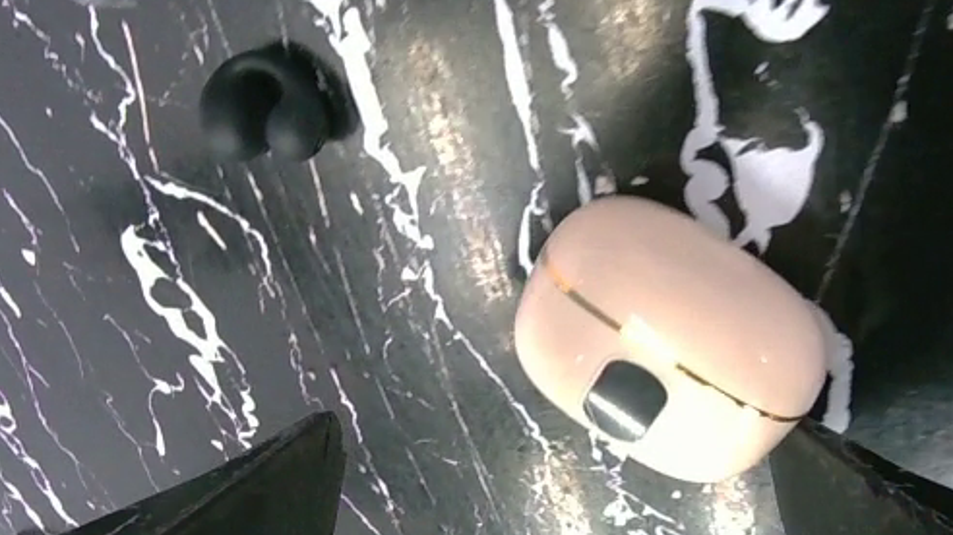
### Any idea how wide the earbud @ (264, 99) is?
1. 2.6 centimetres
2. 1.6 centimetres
1. 2.6 centimetres

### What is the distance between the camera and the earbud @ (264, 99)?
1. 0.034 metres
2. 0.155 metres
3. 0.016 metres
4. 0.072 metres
2. 0.155 metres

